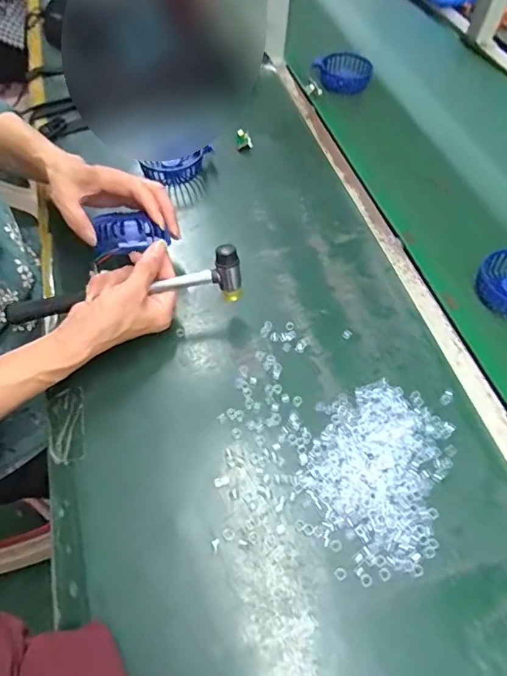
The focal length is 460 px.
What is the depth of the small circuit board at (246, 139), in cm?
69.5
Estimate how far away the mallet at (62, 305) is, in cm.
47.3
